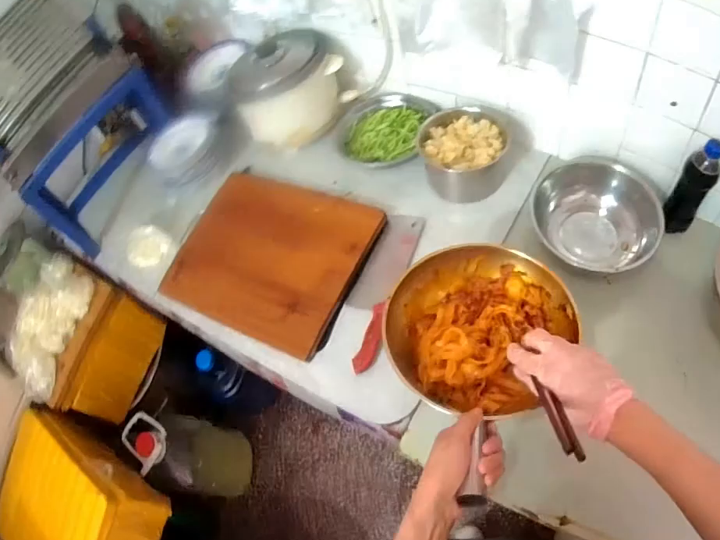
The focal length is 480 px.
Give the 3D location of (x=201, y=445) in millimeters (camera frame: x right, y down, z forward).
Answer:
(-476, 468, 1260)

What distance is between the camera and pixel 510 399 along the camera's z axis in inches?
21.05

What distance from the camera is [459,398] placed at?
1.814 feet

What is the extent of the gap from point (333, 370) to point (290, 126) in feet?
1.64

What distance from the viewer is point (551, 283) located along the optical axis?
58.2 centimetres

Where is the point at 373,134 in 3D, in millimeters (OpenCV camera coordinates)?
(17, -277, 956)

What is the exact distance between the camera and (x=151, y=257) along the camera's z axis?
94.2 cm

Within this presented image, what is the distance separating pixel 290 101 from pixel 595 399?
2.542 feet

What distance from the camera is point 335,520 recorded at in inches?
52.21

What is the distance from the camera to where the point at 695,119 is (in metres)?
0.59

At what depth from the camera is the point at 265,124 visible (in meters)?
0.96

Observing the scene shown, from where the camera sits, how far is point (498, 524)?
1.18 metres

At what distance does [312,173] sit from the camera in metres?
0.95

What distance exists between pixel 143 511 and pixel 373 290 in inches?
28.84

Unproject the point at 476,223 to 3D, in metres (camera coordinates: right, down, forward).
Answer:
(0.230, -0.095, 0.940)
